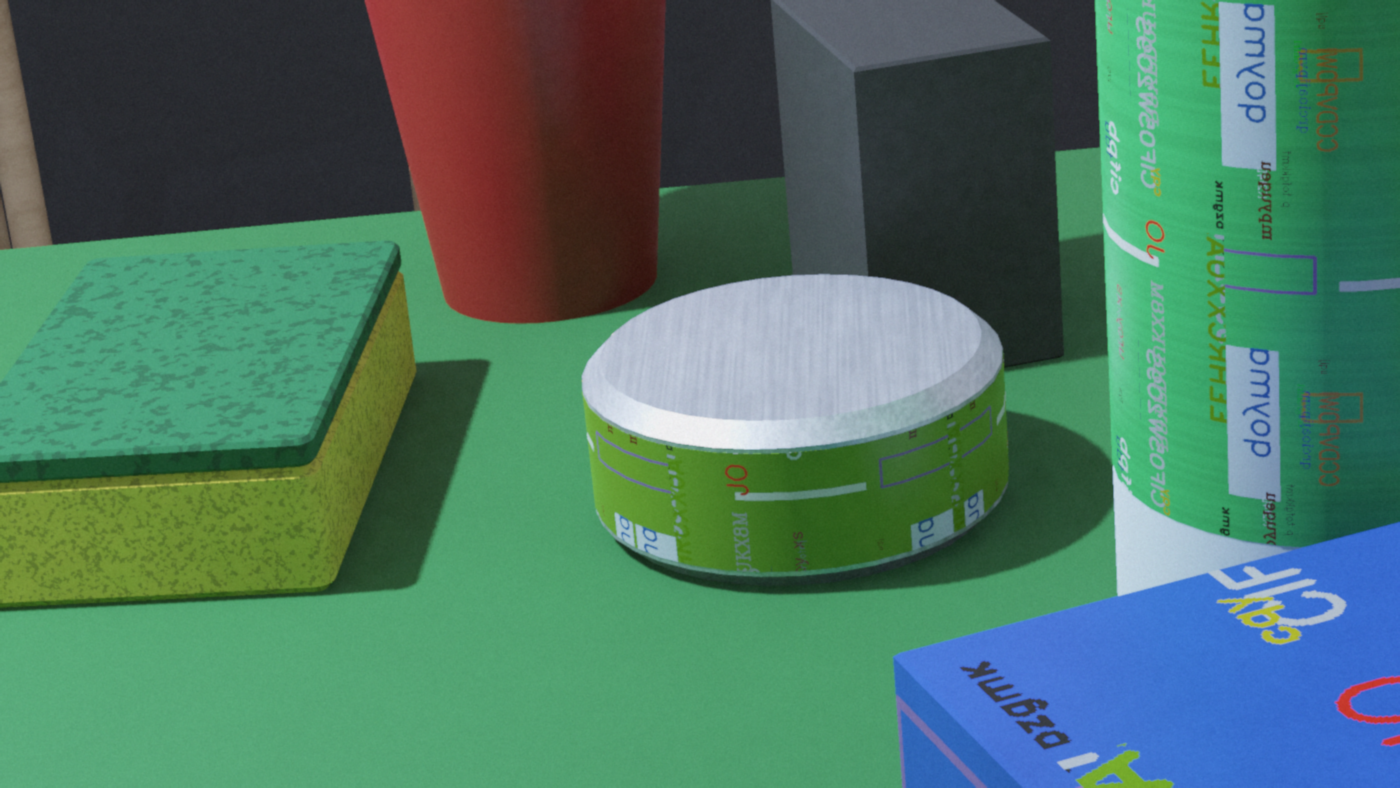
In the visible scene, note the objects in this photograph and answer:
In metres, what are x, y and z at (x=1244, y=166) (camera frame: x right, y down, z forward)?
(0.085, -0.035, 0.461)

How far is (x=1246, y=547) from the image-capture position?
0.487 metres

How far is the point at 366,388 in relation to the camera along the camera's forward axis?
0.631 metres

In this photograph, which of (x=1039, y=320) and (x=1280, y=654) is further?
(x=1039, y=320)

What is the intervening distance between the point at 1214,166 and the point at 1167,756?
0.105 meters

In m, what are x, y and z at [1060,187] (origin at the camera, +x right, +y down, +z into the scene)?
(0.094, -0.054, 0.774)

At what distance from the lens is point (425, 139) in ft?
2.306

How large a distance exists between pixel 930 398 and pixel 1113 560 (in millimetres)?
48

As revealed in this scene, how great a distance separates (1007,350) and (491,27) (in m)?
0.139

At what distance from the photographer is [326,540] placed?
23.08 inches

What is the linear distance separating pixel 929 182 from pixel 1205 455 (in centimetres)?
17.1

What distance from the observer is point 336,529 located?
59.4 cm

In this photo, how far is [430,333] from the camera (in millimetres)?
716

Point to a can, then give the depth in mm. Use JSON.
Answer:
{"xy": [797, 429], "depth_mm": 560}

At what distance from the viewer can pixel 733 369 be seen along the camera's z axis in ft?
1.924

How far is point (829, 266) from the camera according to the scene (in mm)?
680

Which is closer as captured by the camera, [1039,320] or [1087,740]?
[1087,740]

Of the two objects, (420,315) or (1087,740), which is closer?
(1087,740)
